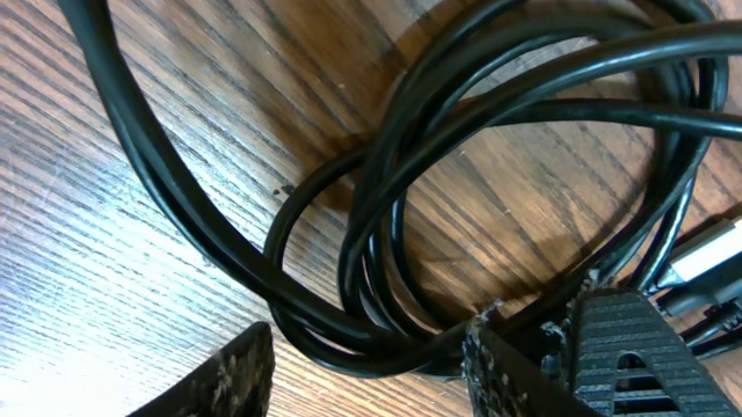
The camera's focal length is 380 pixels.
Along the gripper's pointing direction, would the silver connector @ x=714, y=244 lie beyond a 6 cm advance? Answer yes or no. no
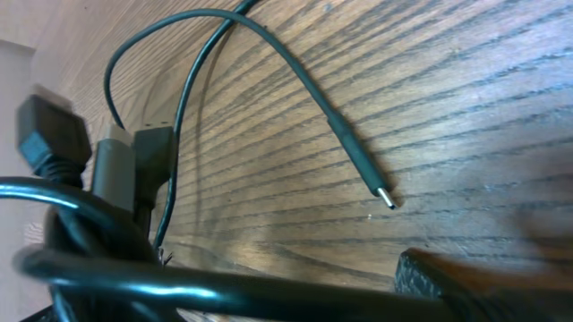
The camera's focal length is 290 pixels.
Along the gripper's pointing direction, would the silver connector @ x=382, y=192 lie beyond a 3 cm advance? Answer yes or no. no
